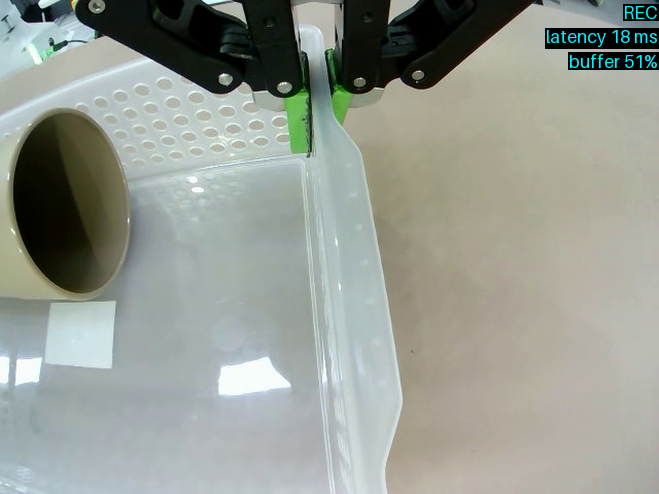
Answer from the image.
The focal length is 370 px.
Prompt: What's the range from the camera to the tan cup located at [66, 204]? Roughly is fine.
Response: 18 cm

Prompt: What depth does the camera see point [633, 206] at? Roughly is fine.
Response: 18 cm

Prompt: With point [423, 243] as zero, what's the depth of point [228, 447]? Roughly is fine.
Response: -4 cm

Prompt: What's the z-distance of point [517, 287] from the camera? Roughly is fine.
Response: 17 cm

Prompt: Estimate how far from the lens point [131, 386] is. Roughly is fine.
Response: 15 cm

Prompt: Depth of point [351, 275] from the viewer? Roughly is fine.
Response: 9 cm

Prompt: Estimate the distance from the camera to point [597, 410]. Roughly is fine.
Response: 14 cm

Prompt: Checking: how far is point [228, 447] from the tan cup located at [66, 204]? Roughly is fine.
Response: 16 cm

